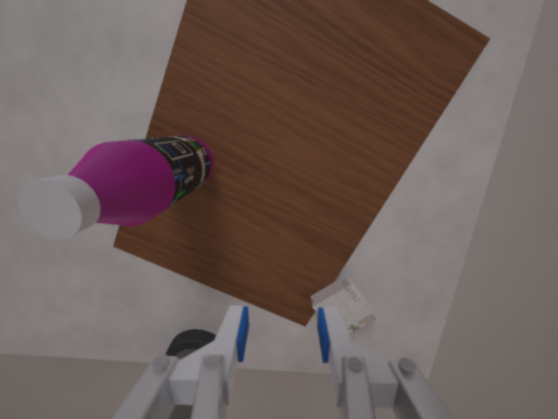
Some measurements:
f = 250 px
| the bottle at x=117, y=185 depth (centimeters) | 14.6 |
| estimated depth of the box at x=345, y=303 (centimeters) | 31.9 |
| the spot at pixel x=321, y=388 observed depth (centimeters) | 121.2 |
